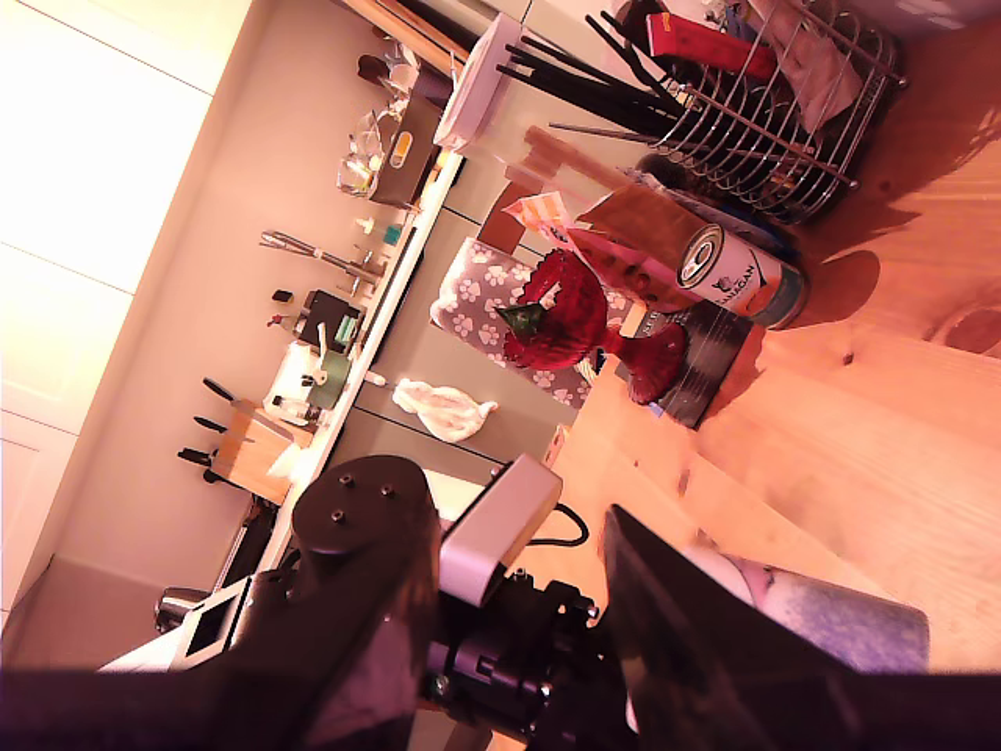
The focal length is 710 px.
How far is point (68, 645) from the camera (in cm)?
235.3
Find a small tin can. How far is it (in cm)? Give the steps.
Position in the image: (724, 269)
Edges: (687, 250), (801, 307)
Size in pixels = √((801 − 687)² + (307 − 250)²) = 127 px
Real size ≈ 9.7 cm
Distance from the camera = focal length × real size ÷ size in pixels = 710 × 9.7 ÷ 127 = 54.2 cm
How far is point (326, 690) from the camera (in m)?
0.075
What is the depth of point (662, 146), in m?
0.556
